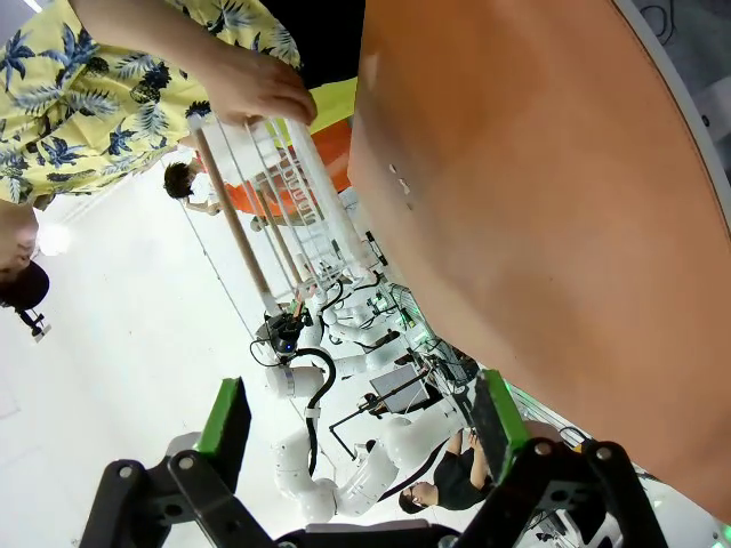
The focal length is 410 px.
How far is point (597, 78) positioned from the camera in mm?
194

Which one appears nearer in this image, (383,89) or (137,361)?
(383,89)

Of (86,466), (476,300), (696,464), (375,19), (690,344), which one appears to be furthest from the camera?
(86,466)

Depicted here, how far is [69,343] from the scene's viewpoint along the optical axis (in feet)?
11.181

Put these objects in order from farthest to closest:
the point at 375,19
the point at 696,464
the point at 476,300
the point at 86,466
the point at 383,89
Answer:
the point at 86,466 → the point at 476,300 → the point at 383,89 → the point at 375,19 → the point at 696,464

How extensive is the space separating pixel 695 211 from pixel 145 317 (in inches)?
171.19

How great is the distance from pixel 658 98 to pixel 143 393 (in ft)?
14.442

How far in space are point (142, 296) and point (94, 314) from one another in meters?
0.565

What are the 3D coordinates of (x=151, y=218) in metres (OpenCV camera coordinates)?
(-2.258, -0.667, 3.911)

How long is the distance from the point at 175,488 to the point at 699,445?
0.362m

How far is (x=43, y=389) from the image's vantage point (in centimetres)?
318.7

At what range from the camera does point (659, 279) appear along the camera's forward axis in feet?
0.753

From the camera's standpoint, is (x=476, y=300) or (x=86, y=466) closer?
(x=476, y=300)

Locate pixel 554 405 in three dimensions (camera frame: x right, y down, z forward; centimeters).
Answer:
(28.6, 18.8, 56.5)

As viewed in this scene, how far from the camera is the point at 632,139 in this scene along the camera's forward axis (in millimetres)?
197

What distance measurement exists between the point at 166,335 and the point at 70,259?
134.8 cm

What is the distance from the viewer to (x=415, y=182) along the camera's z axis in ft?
2.226

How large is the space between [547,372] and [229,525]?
54.2cm

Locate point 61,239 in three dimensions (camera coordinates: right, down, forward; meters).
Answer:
(-3.226, -0.454, 3.518)

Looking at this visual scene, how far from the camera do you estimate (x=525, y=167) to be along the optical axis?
1.089 feet

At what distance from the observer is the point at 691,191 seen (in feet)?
0.558

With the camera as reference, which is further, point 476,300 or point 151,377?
point 151,377

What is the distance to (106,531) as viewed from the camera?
0.066 m
